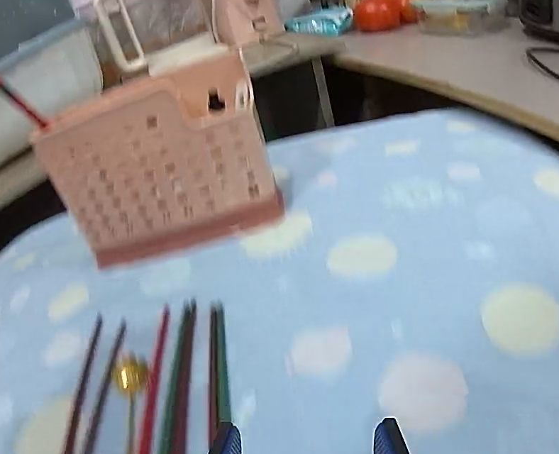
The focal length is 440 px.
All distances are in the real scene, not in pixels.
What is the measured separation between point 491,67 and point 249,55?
39.0cm

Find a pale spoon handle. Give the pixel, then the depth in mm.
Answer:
(242, 95), 360 mm

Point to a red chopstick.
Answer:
(18, 102)

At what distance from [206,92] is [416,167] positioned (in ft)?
0.654

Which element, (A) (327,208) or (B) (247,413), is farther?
(A) (327,208)

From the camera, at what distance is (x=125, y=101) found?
30.7 centimetres

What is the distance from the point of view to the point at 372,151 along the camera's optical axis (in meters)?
0.446

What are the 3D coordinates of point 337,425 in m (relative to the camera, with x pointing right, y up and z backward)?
(0.029, -0.099, -0.203)

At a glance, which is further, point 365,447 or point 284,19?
point 284,19

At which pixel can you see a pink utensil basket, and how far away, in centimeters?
[163, 176], 34.6 centimeters

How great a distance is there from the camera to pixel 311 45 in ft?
2.262

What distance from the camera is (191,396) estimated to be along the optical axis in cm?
24.3

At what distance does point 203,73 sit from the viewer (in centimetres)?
35.9

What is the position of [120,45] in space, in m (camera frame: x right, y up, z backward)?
(-0.285, 0.341, -0.718)

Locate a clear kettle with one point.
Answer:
[149,20]

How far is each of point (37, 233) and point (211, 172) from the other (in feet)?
1.080

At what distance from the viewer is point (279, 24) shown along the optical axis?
830mm

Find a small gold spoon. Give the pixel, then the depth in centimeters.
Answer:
(133, 379), 25.8 centimeters

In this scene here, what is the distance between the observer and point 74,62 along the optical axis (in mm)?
630

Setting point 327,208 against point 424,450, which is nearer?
point 424,450

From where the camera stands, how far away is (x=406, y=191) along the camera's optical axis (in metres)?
0.365

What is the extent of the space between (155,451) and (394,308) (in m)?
0.165
